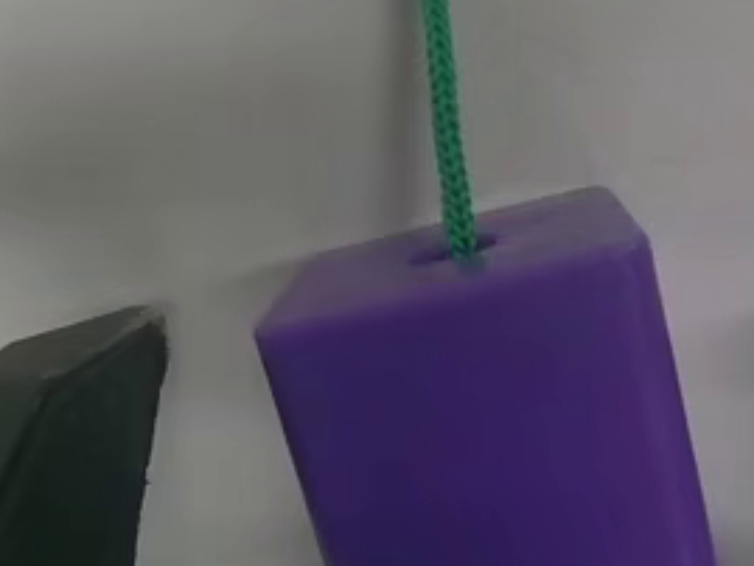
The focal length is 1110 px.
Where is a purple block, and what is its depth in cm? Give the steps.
Location: (483, 421)
Opposite edges: (298, 475), (679, 394)
Apparent span = √((679 - 298)² + (475 - 394)²) = 390 px
Actual span ≈ 2.9 cm
Depth = focal length × actual span / apparent span = 1110 × 2.9 / 390 = 8.3 cm
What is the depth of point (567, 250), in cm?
8.0
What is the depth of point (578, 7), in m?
0.098
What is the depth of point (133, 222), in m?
0.104
